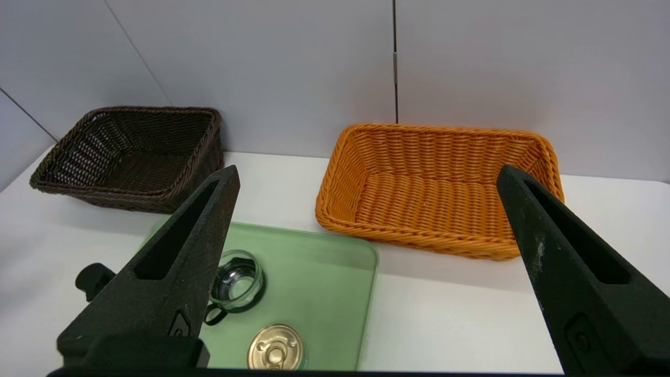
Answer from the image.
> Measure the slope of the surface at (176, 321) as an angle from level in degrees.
81
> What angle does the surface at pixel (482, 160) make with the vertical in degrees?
17
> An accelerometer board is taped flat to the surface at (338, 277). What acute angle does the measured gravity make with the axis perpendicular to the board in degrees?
0
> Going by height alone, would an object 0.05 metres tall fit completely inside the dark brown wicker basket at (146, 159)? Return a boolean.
True
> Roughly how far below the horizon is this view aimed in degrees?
49
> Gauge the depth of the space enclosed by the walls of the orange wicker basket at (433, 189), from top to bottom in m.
0.08
